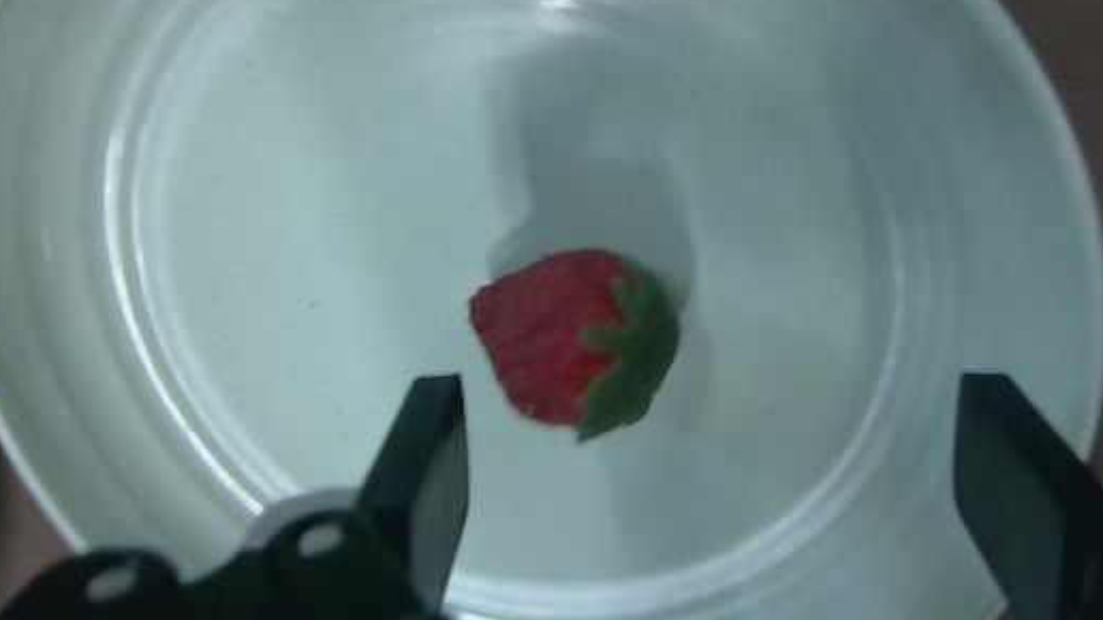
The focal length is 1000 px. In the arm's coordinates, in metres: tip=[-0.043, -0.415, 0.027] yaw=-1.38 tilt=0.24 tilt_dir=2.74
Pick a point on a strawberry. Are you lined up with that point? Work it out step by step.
Strawberry: pixel (576, 330)
Going straight down, the gripper lands at: (725, 333)
Gap right in the picture ≈ -0.025 m
Gap up in the picture ≈ 0.007 m
Picture right, in the arm's axes = (cos(yaw), sin(yaw)) = (cos(-1.38), sin(-1.38)) = (0.190, -0.982)
Picture up, in the arm's axes = (-sin(yaw), cos(yaw)) = (0.982, 0.190)
Move = gap right × picture right + gap up × picture up = -0.025 × (0.190, -0.982) + 0.007 × (0.982, 0.190) = (0.002, 0.026) m
Goal = tip + move = (-0.043, -0.415) + (0.002, 0.026) = (-0.041, -0.389) m
Length of the move = √(0.002² + 0.026²) = 0.026 m
Lined up (within 0.02 m)? 0.026 ≥ 0.02, so no
